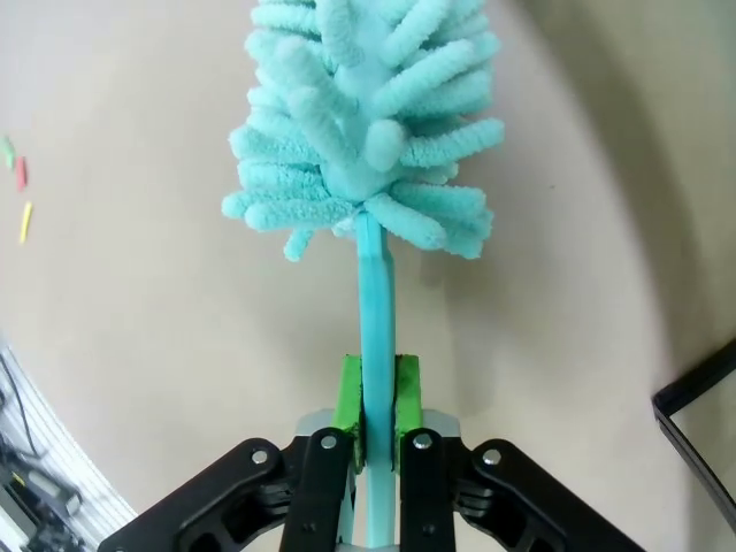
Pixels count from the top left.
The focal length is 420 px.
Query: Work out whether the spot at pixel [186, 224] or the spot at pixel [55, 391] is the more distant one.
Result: The spot at pixel [55, 391]
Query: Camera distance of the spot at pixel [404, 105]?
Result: About 9.5 centimetres
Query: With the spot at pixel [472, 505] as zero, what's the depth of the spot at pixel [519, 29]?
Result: About 6.4 centimetres
